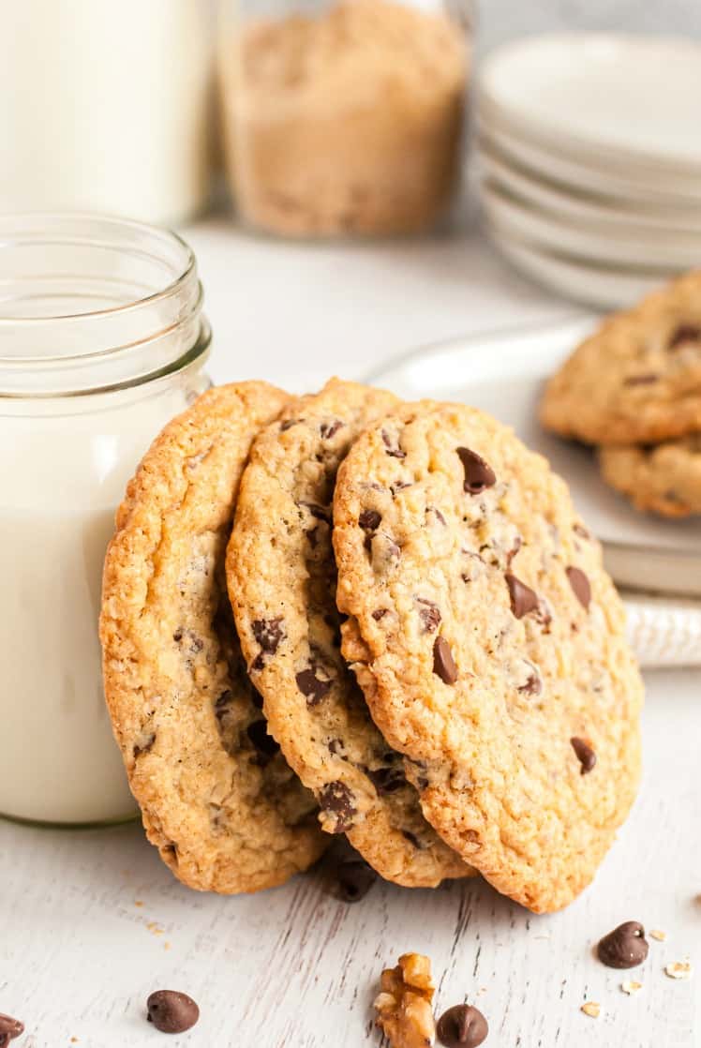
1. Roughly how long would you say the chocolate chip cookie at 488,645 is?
I'd guess 102 mm.
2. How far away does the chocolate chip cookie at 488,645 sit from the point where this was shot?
Estimated at 390 mm.
